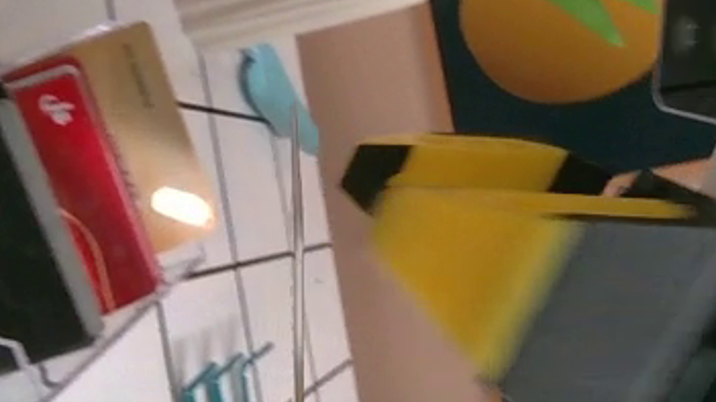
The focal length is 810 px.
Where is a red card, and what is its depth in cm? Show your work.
Pixel: (60, 113)
Edges: (39, 64), (138, 299)
Size in pixels = √((138 − 39)² + (299 − 64)²) = 255 px
True size ≈ 9.0 cm
Depth = focal length × true size ÷ size in pixels = 810 × 9.0 ÷ 255 = 28.6 cm
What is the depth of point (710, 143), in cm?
64.5
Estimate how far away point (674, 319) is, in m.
0.158
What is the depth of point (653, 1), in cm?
47.2
